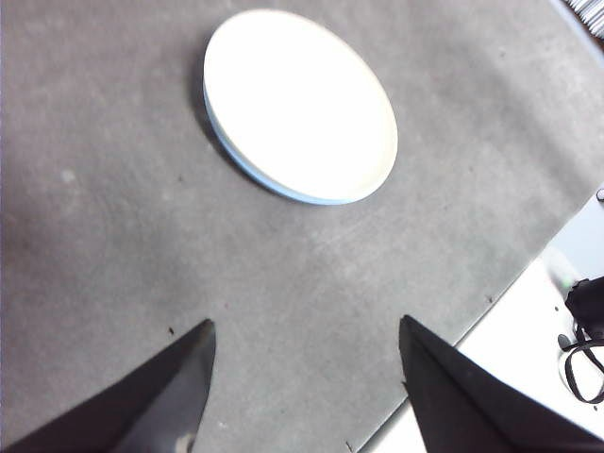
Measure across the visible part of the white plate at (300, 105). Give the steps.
True size ≈ 21.3 cm
Edges: (216, 29), (376, 189)
Size in pixels = sqrt((376 - 216)^2 + (189 - 29)^2) = 226 px
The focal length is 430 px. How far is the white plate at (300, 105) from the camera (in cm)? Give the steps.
Distance = focal length * true size / size in pixels = 430 * 21.3 / 226 = 40.5 cm
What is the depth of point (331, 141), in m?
0.446
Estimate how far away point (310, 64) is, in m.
0.472
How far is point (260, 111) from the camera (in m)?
0.415
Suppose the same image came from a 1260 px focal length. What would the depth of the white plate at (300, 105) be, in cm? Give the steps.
Distance = focal length * true size / size in pixels = 1260 * 21.3 / 226 = 118.8 cm
